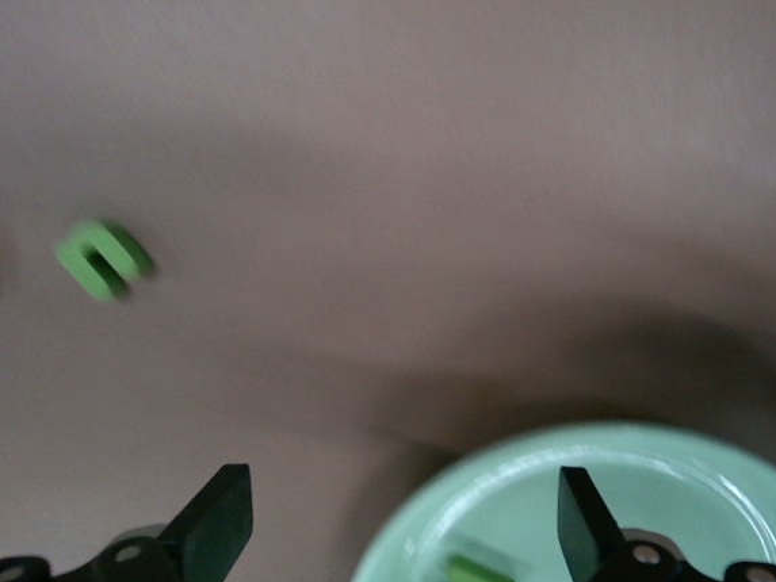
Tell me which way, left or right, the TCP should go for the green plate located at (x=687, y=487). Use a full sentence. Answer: For alignment with the green plate located at (x=687, y=487), the direction of travel is right.
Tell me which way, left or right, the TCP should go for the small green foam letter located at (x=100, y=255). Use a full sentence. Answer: For alignment with the small green foam letter located at (x=100, y=255), the direction of travel is left.
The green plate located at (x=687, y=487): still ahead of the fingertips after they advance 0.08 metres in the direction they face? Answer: no
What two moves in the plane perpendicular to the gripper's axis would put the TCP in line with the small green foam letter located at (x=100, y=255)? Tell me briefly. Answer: Move 11.5 centimetres to the left and 7.5 centimetres up.
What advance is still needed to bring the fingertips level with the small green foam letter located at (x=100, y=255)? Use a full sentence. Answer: Ignoring sideways offset, the small green foam letter located at (x=100, y=255) is ahead of the fingertips along the gripper's pointing direction by 3.7 centimetres.
